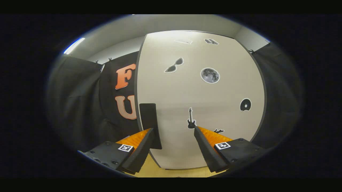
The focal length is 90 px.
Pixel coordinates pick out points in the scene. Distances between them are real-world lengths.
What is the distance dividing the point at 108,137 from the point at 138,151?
114.1cm

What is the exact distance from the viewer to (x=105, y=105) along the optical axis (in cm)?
84.9

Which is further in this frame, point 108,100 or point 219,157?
point 108,100

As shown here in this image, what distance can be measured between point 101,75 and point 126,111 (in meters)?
0.790

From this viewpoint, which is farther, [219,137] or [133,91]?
[133,91]

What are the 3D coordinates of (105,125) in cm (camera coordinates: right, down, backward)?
(-83.9, 37.1, -80.1)

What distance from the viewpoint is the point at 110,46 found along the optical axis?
1577 millimetres

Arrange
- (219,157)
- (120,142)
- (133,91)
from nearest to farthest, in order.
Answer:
(219,157)
(120,142)
(133,91)

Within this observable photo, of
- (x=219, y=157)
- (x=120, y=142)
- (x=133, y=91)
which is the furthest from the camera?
(x=133, y=91)

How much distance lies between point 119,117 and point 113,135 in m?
0.316

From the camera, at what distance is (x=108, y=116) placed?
2.751 ft

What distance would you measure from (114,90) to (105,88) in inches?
7.19

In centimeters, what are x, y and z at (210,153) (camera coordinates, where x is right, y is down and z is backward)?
(4.1, 6.8, -7.1)

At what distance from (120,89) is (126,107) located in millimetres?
236

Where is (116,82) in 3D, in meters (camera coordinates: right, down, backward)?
(-0.654, -0.232, -0.843)

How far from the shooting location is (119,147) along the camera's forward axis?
2.77 inches

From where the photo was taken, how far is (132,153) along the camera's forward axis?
7.0 centimetres

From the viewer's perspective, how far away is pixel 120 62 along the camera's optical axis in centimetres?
88.6

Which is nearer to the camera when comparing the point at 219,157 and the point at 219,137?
the point at 219,157

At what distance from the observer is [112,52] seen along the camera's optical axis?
152.4 cm

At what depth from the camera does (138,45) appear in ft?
4.756

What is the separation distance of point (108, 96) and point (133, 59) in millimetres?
593

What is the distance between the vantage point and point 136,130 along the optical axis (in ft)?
2.510
